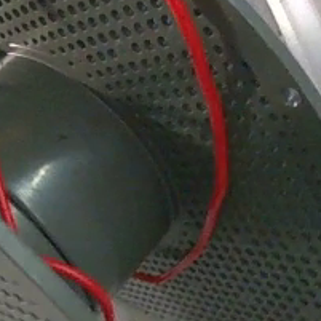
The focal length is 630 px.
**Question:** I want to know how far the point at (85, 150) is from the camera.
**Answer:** 16.1 centimeters

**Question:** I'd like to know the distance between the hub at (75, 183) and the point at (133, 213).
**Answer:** 2.0 centimeters

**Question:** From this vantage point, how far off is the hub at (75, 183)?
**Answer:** 15.7 centimeters

